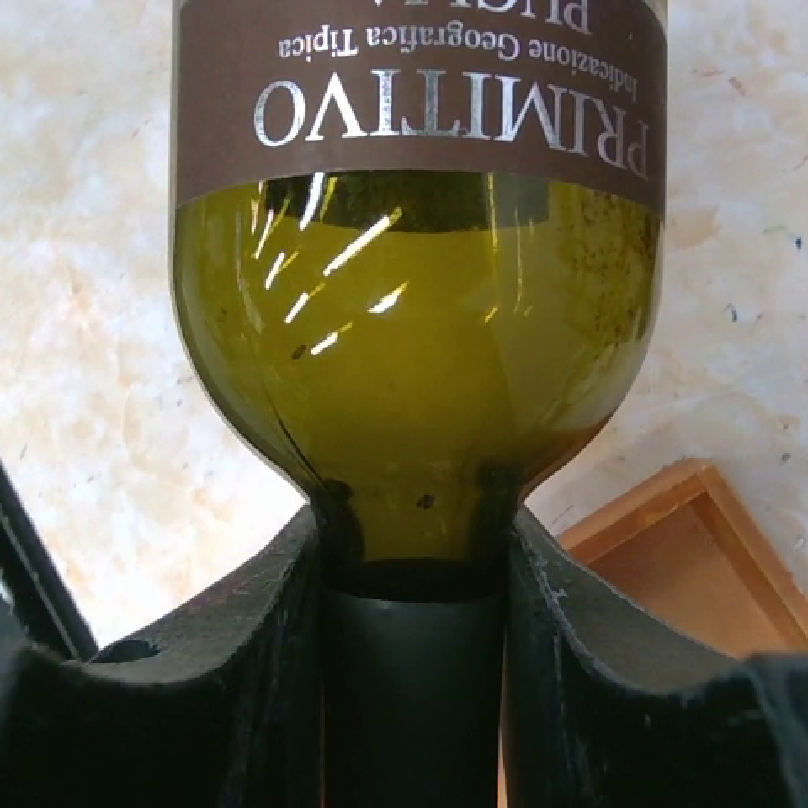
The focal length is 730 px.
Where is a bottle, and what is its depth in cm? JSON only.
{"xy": [421, 177], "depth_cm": 9.4}
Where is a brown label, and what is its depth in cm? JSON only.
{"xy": [327, 85], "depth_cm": 9.5}
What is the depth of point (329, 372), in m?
0.10
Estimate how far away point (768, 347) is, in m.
0.26
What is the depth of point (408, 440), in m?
0.10
